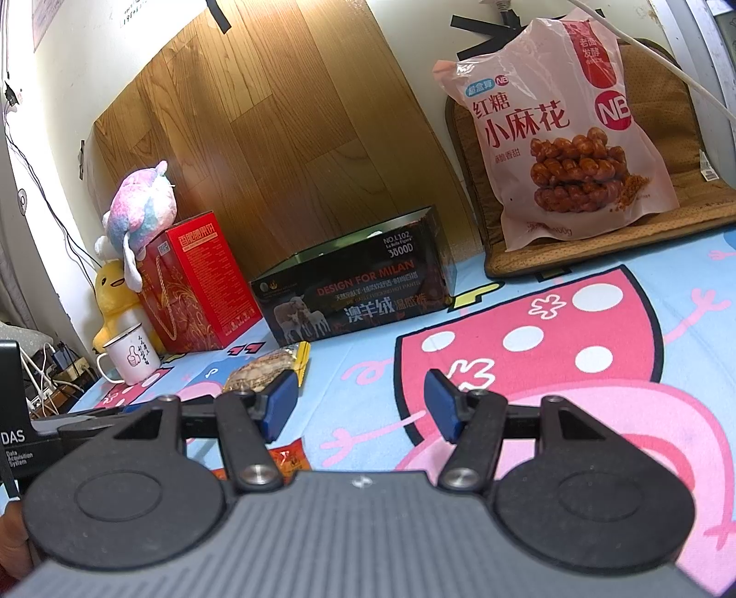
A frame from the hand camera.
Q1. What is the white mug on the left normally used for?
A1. It is normally used for holding drinks.

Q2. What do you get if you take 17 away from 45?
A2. You get 28.

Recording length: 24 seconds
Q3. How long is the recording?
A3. The recording is 24 seconds long.

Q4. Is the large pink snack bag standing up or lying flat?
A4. It is standing upright, leaning back against a brown surface.

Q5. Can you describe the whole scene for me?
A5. A dark gripper reaches over a blue surface printed with pink cartoon figures. Around it are snack packets, boxes, a white mug and some soft toys. A rounded wood-grain panel leans against the wall behind them.

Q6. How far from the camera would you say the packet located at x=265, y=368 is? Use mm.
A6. about 295 mm

